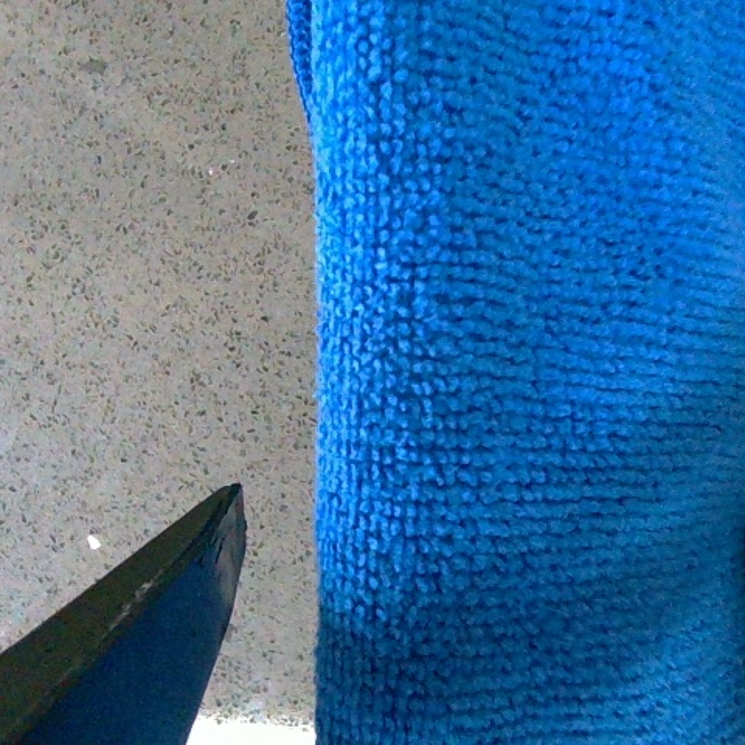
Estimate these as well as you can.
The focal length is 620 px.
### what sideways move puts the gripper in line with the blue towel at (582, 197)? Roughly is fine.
It comes to 1 cm right.

